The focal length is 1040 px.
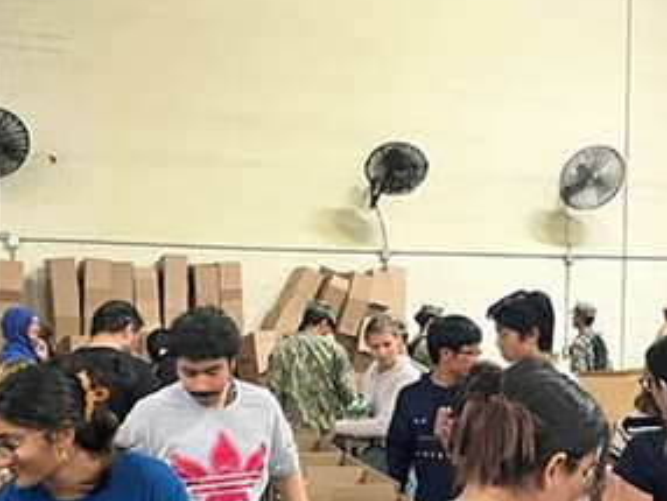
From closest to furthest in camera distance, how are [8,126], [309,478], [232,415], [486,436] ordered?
[486,436]
[232,415]
[309,478]
[8,126]

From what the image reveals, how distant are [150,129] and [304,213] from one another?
53.5 inches

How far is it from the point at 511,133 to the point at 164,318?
3.48 meters

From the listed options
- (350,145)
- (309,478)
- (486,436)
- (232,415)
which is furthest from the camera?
(350,145)

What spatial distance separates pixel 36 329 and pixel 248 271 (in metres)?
3.22

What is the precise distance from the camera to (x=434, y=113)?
348 inches

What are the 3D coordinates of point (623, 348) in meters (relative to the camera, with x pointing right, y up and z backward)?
(2.63, -0.89, -9.37)

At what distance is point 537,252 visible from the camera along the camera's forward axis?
9050 millimetres

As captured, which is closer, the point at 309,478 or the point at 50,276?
the point at 309,478

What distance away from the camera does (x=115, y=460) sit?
6.44 ft

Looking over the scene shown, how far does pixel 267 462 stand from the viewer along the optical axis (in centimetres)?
276

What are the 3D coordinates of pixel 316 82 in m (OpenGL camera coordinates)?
(-0.14, 1.34, -8.51)

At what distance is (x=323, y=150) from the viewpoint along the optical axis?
8489mm

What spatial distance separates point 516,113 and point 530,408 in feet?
26.3

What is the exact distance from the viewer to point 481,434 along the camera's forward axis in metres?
1.35

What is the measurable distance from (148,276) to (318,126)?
194 centimetres

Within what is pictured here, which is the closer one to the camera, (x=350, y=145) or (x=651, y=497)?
(x=651, y=497)

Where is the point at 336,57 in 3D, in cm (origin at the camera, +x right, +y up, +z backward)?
(3, 155, -859)

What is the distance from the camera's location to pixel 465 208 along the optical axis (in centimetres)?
887

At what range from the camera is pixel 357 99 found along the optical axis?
8.62 metres

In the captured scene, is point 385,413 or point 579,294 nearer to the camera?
point 385,413

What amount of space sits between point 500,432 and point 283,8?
294 inches

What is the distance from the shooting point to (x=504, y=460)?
4.33 ft
